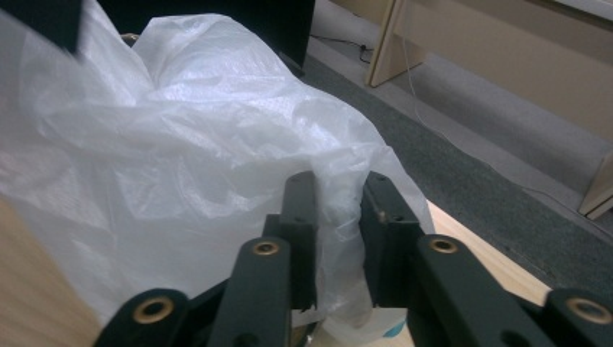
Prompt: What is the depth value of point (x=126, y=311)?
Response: 5.3 cm

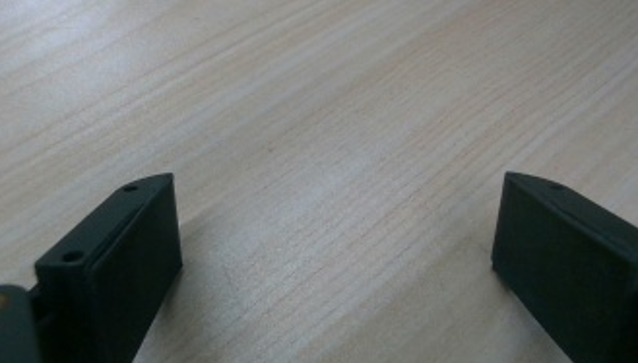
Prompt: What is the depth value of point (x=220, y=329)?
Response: 9.6 cm

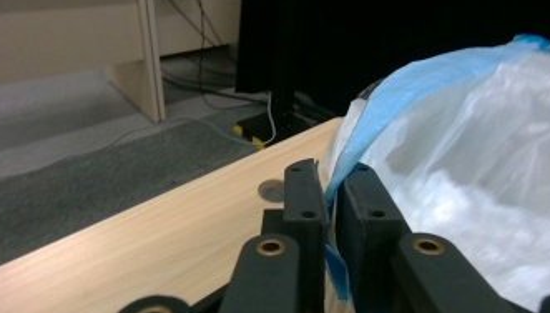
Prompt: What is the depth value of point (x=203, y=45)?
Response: 174.6 cm

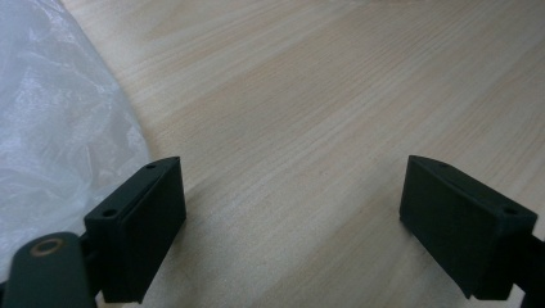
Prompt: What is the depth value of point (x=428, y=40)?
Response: 15.1 cm

